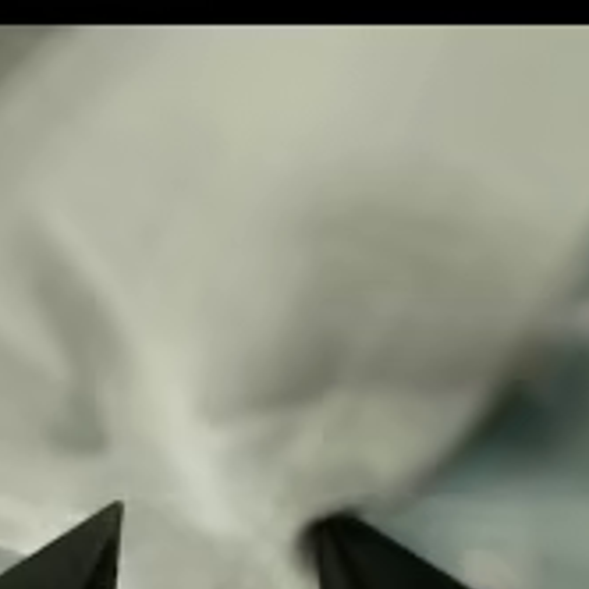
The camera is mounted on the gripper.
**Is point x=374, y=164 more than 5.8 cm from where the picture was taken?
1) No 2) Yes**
2) Yes

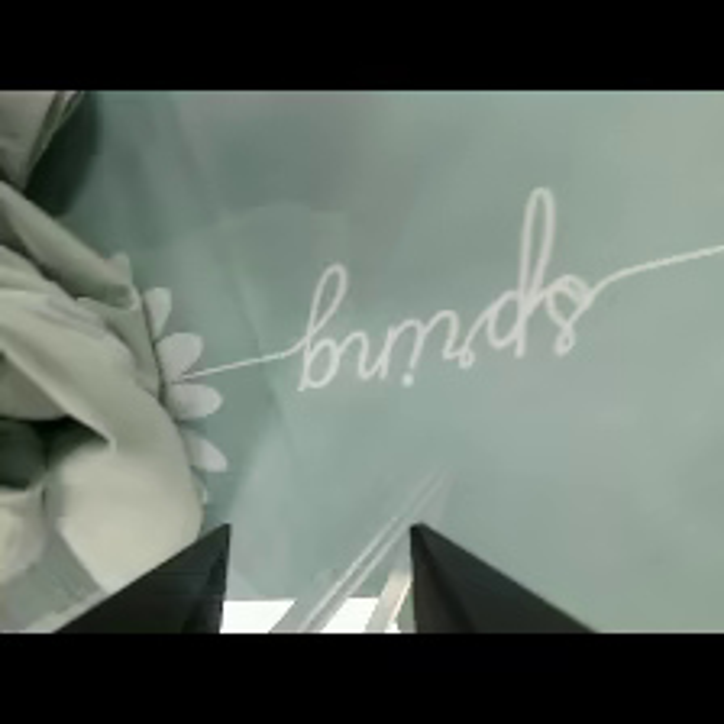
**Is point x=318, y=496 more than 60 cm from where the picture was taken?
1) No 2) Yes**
1) No

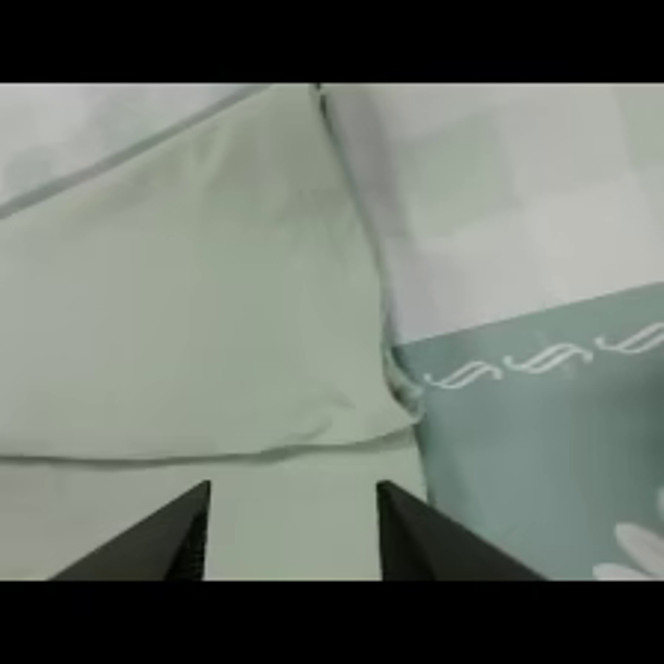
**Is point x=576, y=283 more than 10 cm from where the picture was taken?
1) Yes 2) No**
1) Yes

